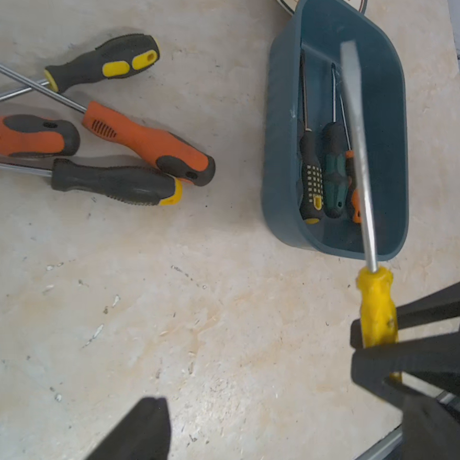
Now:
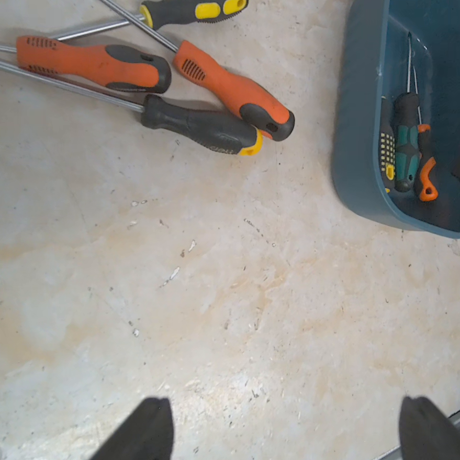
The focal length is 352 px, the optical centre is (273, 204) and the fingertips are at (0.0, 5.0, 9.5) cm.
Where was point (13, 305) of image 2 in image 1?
out of view
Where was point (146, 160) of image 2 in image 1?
[60, 222]
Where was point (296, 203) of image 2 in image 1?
[227, 242]
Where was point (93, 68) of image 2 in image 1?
out of view
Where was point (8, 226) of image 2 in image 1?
out of view
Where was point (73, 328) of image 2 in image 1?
out of view
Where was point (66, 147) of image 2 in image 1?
out of view
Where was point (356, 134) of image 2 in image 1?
[279, 172]
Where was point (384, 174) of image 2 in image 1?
[311, 205]
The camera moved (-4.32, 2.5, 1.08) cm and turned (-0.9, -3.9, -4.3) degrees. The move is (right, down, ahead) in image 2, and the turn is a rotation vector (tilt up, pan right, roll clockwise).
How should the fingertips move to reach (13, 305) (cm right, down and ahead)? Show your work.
Same point in image 1: out of view, so can't triangulate
Estimated depth ≈ 19.5 cm
Right of the camera ≈ -14.5 cm
Down from the camera ≈ 5.2 cm
Offset = (right, down, depth) - fingertips = (-14.5, 5.2, 19.5) - (0.0, 5.0, 9.5) = (-14.5, 0.2, 10.0) cm
Between the fingers? no
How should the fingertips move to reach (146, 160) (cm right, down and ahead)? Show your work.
Same point in image 1: (60, 222)
Lens distortion: small
Corrected for the turn = (60, 222) rotated by (0.9, 3.9, 4.3) degrees = (91, 201)
Parallax in x = 91 - 146 = -55 px
Pixels from centre = 91 - 273 = -182 px
Depth = (focal length · move right - pixels from centre · move ahead) / parallax = (352 · (-4.32) - (-182) · 1.08) / (-55) = (-1520.64 - (-196.56)) / (-55) = -1324.08 / (-55) = 24.1 cm
Right of the camera ≈ -8.7 cm
Down from the camera ≈ -2.8 cm
Offset = (right, down, depth) - fingertips = (-8.7, -2.8, 24.1) - (0.0, 5.0, 9.5) = (-8.7, -7.8, 14.6) cm
Between the fingers? no
